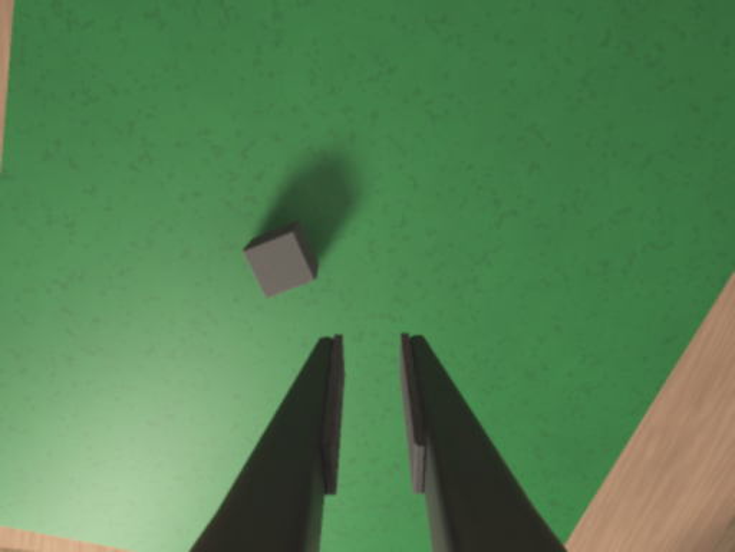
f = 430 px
Query: Camera-to-block near (282, 259) range in inches? Roughly is fine.
Result: 9 in
Query: Where along the depth axis is pixel (124, 158), counting from the camera in inches? Roughly is fine.
Result: 9 in
Query: What depth would a depth sensor at the camera report for pixel (663, 332) in inches? Roughly is fine.
Result: 11 in
Query: How far away does pixel (203, 360) sit from the point where this was shot in inches? Roughly is fine.
Result: 11 in
Query: Checking: how far is pixel (338, 275) from my camera right now in inches? Roughly is fine.
Result: 10 in
